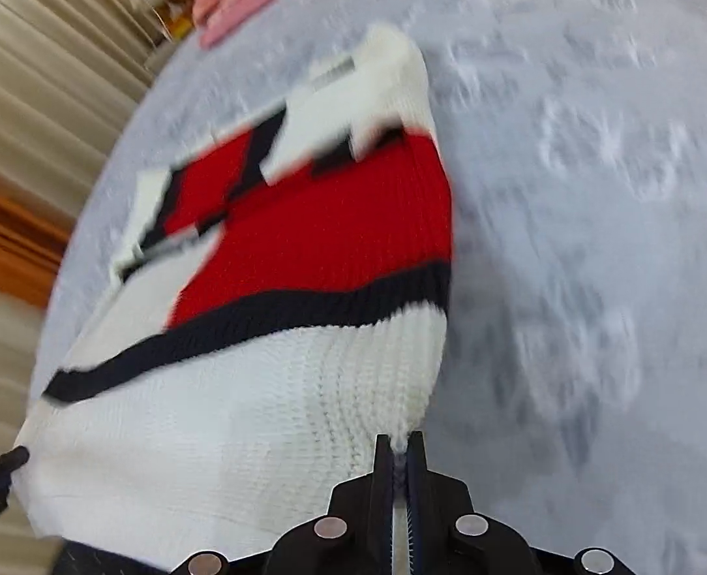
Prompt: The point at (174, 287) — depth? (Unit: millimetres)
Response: 387 millimetres

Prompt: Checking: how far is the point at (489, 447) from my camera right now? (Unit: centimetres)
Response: 19.1 centimetres

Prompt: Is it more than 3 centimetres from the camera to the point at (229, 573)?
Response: Yes

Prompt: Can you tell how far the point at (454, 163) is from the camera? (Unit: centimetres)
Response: 29.0 centimetres

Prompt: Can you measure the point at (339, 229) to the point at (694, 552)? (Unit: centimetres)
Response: 30.5 centimetres

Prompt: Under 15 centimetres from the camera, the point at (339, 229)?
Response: No

